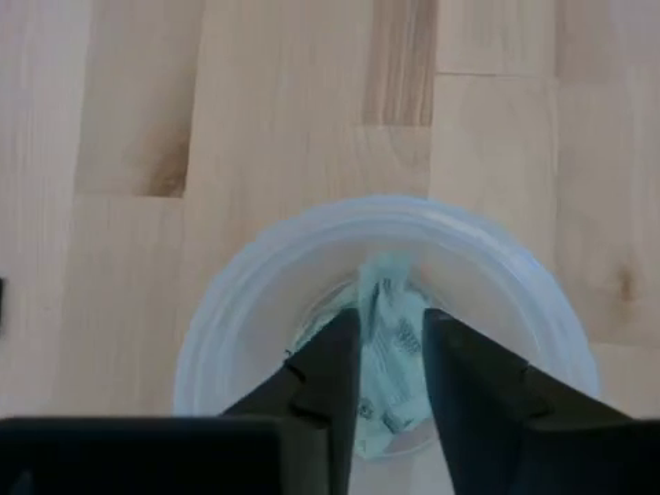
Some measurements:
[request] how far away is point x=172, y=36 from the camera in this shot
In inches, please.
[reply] 7.2 in
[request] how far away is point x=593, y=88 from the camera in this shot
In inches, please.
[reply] 6.3 in
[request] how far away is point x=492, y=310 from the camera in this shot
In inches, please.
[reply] 4.5 in
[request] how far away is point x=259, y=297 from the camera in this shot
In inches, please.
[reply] 4.9 in
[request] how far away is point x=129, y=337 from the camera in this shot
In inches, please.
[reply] 6.9 in
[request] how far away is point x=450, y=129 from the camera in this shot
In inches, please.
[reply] 6.5 in
